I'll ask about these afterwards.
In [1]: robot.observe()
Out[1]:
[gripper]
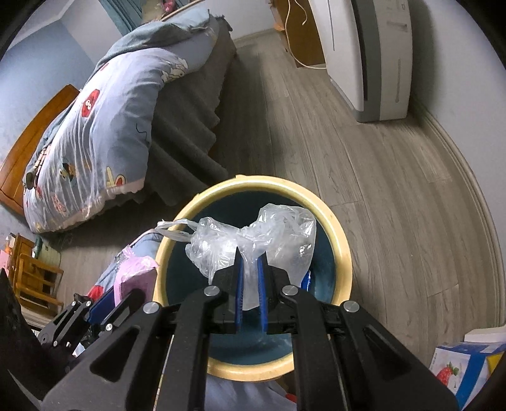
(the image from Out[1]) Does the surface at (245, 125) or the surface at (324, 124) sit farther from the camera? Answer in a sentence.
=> The surface at (245, 125) is further.
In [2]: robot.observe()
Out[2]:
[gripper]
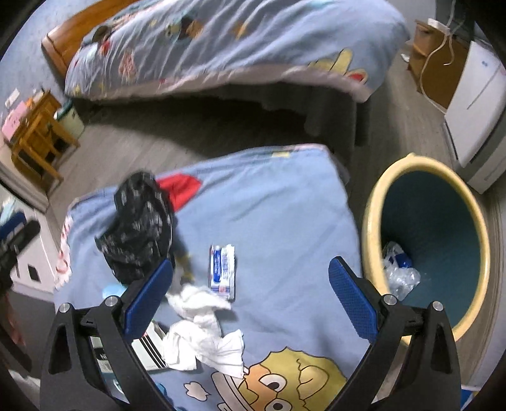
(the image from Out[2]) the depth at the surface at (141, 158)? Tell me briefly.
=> Approximately 654 mm.
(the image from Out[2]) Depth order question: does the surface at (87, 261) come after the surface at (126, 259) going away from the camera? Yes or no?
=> yes
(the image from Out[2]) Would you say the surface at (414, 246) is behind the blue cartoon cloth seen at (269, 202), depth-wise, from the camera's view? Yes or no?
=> yes
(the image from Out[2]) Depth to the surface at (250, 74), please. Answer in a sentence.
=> I'd say 293 mm.
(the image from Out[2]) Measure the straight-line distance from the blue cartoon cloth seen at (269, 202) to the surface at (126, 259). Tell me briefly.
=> Straight line: 176 mm.
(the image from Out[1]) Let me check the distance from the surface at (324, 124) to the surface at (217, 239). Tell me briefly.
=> Estimated: 666 mm.
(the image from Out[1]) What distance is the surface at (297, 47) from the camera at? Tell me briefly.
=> Approximately 815 mm.
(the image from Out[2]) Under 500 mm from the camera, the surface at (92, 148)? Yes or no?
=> no
